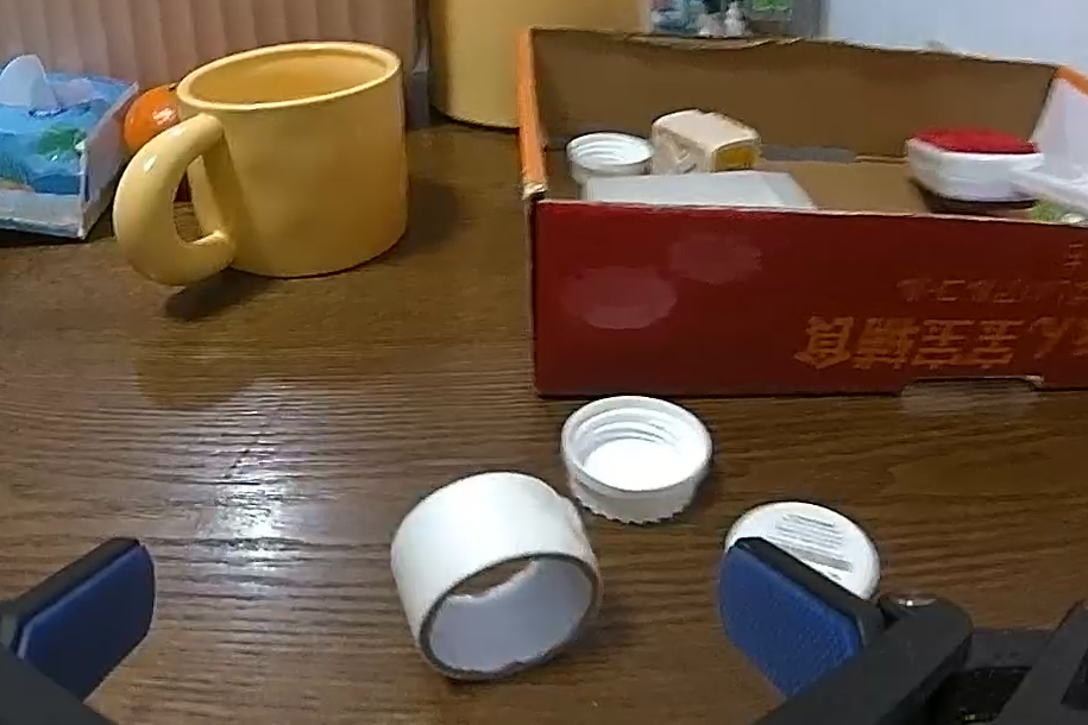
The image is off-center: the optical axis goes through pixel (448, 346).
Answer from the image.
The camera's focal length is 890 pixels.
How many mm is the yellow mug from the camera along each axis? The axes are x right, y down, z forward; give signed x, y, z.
-57, -72, 328
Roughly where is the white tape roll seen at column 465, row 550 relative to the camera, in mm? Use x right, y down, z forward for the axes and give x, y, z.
5, 46, 179
